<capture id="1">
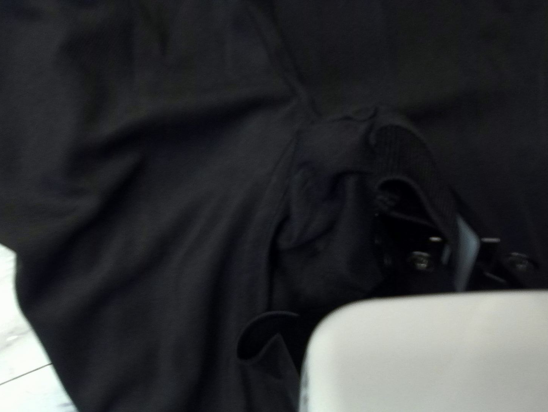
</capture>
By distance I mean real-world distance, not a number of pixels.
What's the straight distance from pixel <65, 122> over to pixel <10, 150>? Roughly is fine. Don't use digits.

Twenty-four millimetres.

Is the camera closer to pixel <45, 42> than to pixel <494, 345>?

No.

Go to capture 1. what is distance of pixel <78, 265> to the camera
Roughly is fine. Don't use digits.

One hundred seventy-two millimetres.

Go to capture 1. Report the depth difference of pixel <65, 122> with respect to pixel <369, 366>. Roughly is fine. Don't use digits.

Ninety-one millimetres.

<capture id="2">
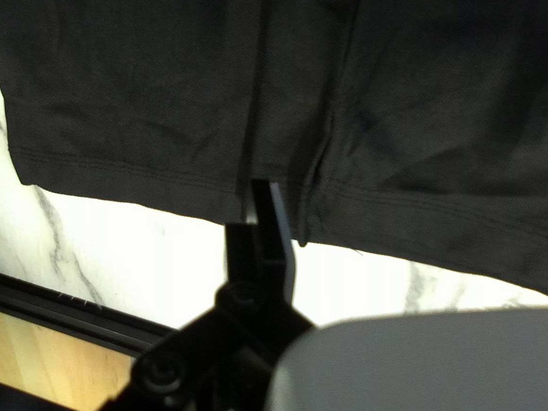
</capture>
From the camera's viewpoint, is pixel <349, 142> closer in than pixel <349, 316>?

Yes.

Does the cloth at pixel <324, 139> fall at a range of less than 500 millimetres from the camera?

Yes.

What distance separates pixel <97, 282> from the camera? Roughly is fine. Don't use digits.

Two hundred ninety-two millimetres.

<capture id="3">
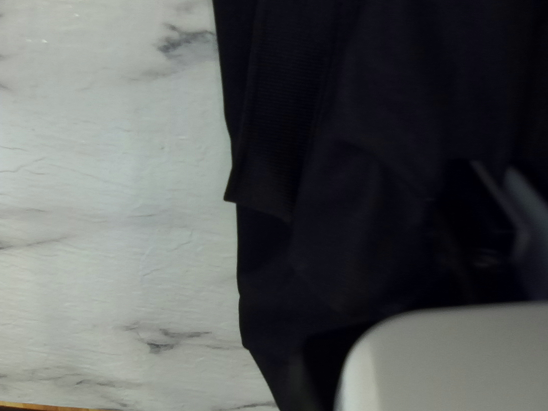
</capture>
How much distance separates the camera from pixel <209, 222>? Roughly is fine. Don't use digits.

Two hundred forty-seven millimetres.

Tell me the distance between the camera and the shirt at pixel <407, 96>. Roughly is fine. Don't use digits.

One hundred seventy-four millimetres.

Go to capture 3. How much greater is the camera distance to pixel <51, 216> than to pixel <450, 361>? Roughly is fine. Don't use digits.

One hundred eighty millimetres.

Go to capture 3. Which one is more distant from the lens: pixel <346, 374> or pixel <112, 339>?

Pixel <112, 339>.

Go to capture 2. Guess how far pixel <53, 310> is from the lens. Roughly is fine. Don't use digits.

Three hundred five millimetres.

